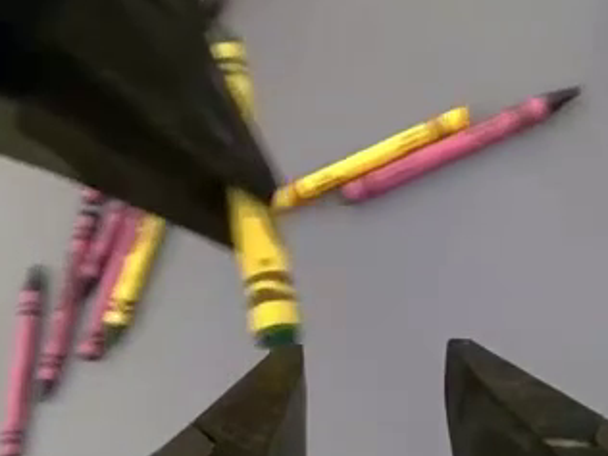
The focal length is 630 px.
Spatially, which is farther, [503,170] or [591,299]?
[503,170]

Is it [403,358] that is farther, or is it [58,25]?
[403,358]

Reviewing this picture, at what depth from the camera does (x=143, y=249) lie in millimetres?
275

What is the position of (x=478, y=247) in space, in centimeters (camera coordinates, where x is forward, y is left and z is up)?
(22.5, -6.3, -0.7)

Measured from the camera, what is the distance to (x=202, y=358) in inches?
10.26

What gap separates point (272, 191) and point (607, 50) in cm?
15.7

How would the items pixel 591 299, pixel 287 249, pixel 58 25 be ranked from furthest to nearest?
pixel 287 249 > pixel 591 299 > pixel 58 25

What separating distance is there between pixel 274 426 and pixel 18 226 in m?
0.28

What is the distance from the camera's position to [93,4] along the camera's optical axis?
9.9 cm

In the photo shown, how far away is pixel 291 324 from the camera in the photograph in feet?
0.37

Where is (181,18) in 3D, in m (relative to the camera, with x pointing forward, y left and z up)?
(0.114, 0.021, 0.037)

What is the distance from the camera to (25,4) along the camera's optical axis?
0.10m

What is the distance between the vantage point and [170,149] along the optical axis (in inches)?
4.74

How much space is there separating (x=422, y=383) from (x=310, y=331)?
0.05 metres

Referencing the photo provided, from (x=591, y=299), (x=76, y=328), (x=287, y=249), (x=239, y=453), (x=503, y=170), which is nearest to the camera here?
(x=239, y=453)

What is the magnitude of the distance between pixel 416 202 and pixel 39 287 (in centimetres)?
18.4

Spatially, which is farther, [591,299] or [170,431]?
[170,431]

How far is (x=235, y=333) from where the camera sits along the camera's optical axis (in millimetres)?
257

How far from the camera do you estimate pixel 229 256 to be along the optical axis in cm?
26.5

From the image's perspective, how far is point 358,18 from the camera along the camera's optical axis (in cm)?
26.3

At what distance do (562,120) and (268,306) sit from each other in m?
0.16

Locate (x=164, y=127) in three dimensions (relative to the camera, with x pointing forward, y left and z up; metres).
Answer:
(0.114, 0.025, 0.018)

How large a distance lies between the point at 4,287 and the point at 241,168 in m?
0.24
